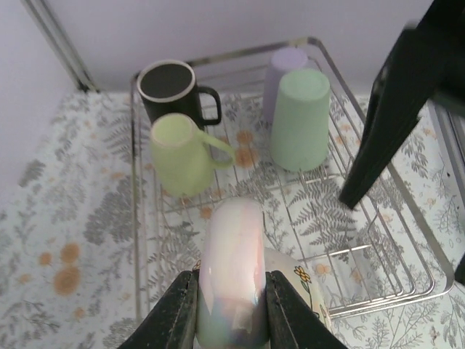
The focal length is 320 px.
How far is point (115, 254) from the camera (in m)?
0.460
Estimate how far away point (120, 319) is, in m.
0.410
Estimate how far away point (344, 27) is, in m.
0.535
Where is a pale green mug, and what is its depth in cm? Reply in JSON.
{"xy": [179, 150], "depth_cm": 40.5}
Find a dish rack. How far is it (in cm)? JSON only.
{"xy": [138, 182], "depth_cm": 52.2}
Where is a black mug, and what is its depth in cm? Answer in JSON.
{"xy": [169, 83], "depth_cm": 43.9}
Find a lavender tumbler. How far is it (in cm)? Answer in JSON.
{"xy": [285, 62], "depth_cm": 43.9}
